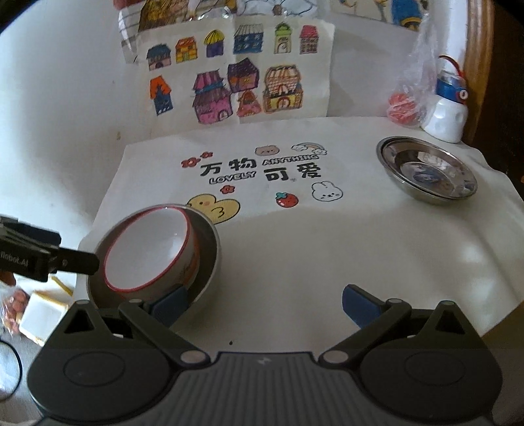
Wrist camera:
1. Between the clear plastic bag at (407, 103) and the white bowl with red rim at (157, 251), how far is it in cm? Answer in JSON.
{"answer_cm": 54.9}
